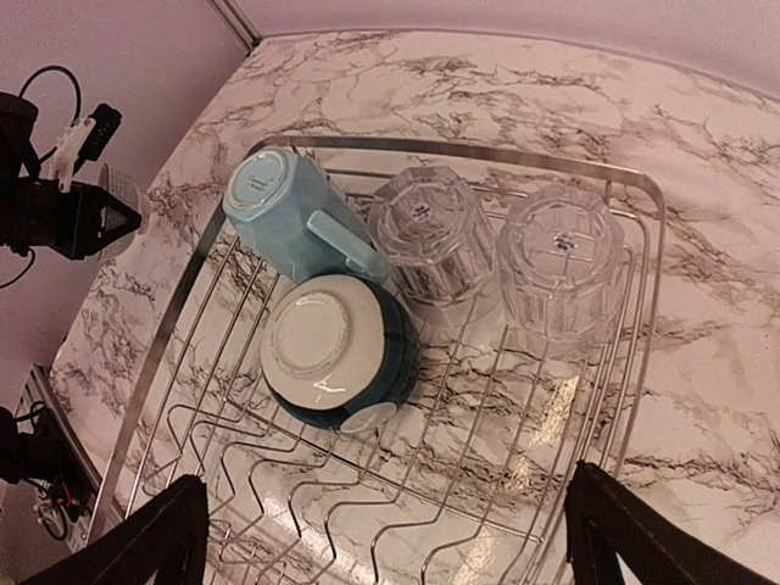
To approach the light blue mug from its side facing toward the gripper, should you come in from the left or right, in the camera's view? right
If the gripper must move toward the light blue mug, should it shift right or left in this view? left
